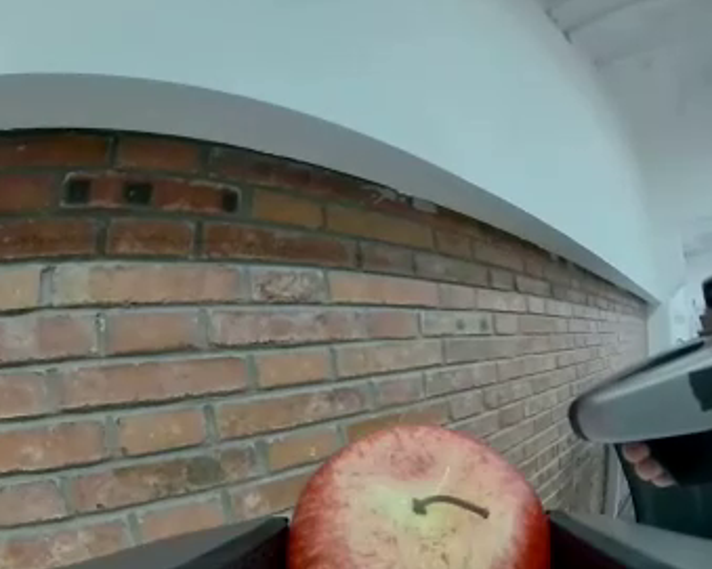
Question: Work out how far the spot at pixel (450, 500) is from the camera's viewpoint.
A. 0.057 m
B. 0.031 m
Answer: A

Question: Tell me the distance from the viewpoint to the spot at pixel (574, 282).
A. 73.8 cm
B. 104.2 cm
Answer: B

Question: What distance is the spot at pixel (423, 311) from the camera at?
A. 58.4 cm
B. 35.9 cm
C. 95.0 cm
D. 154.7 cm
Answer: A

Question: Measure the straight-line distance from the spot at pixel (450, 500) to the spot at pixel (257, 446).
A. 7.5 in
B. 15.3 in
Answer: B

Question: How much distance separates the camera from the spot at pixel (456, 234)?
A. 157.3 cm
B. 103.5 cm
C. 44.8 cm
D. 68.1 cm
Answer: D

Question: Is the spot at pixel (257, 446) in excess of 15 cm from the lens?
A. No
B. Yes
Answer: B

